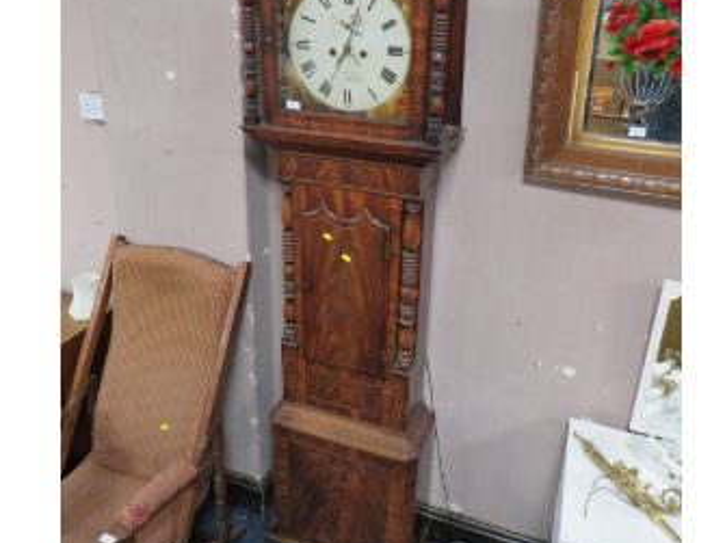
Input: Depth of the electrical cable from the viewer (feet)? Digits only.
Output: 7.5
Input: Find the distance between the gilt picture frame located at [611, 16] and the camera. In feet, please. Digits only.
Output: 5.6
Input: what depth is the clock dial located at [347, 18] at
In feet, please. Digits only.
Output: 5.6
Input: What distance separates the white enamel dial located at [349, 44] from the camera (feet)? Digits only.
Output: 5.7
Input: the depth at the mahogany clock case (feet)? Digits only.
Output: 6.1
Input: Tell me the distance from the viewpoint to the spot at pixel [317, 299]. In feet, please. Digits only.
Output: 6.6
Input: How far into the scene is the spot at pixel [620, 364], counting from the camera (feet)? Digits only.
Output: 6.5
